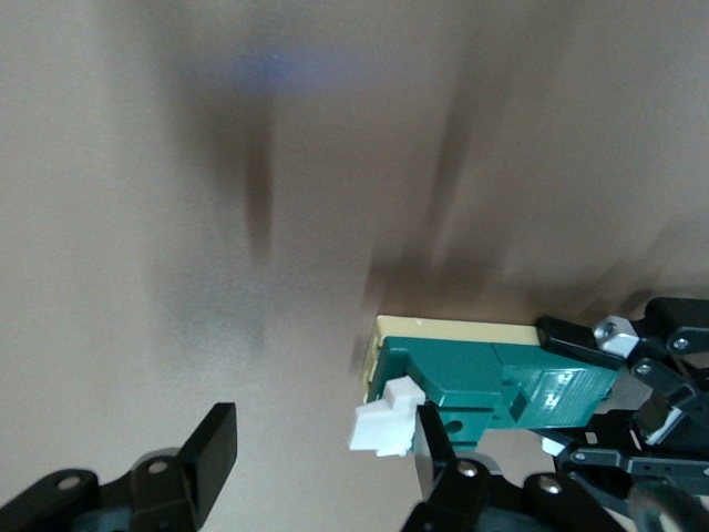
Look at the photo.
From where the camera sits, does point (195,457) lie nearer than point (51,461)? Yes
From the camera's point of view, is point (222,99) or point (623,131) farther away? Point (623,131)
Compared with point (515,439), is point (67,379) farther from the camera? No
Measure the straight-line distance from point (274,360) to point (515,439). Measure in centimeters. Roughly 16.4 centimeters
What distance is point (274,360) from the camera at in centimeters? Roughly 20.9 centimeters
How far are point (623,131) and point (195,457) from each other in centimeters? Roughly 19.6 centimeters
